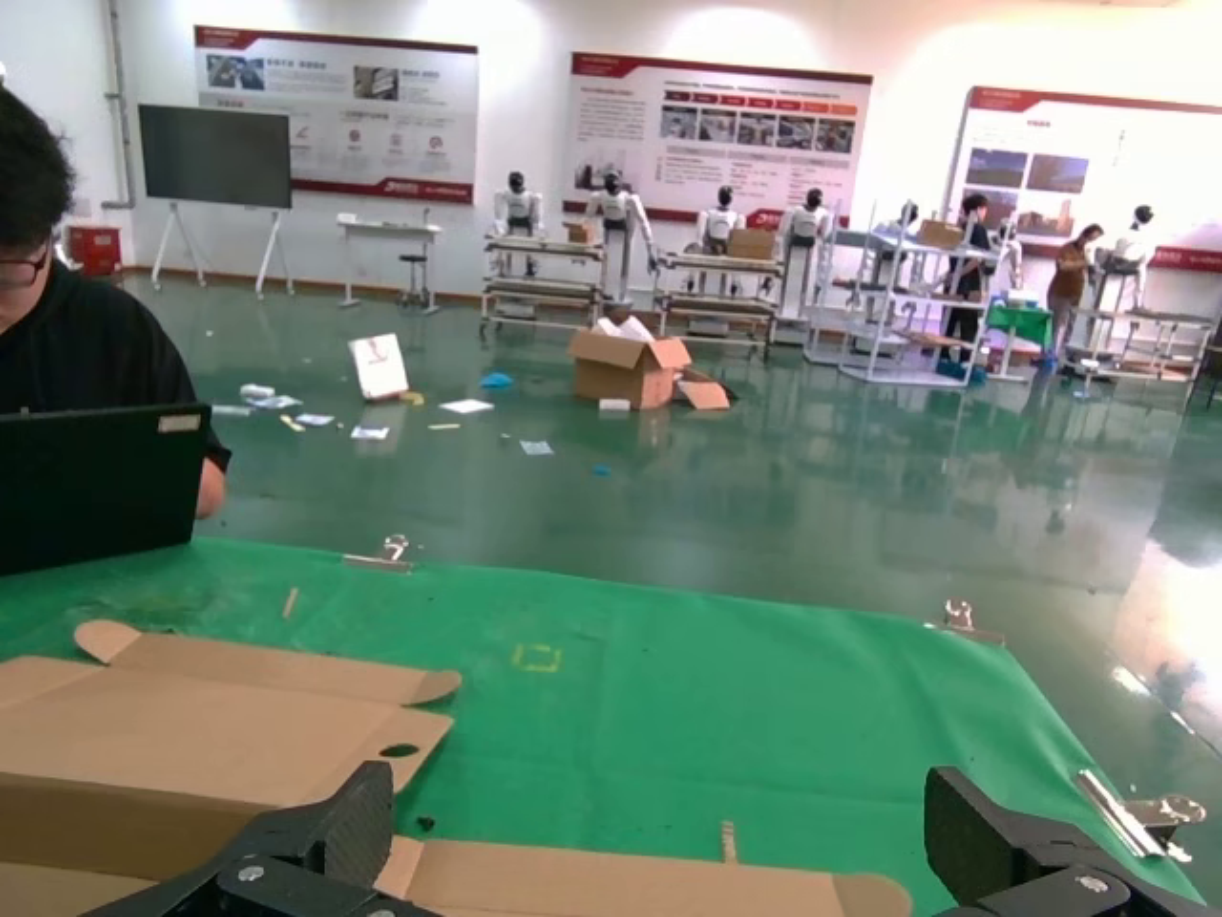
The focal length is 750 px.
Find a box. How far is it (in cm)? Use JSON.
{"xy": [613, 367], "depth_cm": 429.2}
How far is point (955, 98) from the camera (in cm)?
543.0
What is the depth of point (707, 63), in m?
5.648
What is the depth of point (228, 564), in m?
0.747
